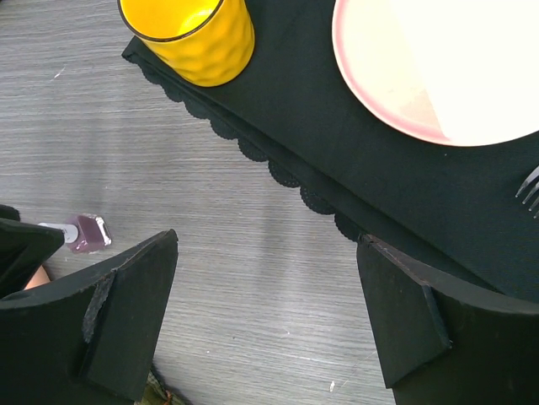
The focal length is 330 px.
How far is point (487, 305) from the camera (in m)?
0.07
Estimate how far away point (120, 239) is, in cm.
32.4
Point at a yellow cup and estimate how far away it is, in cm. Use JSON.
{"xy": [203, 38], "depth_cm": 23.6}
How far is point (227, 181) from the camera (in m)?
0.31
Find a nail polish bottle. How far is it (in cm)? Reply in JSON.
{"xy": [87, 235], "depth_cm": 30.0}
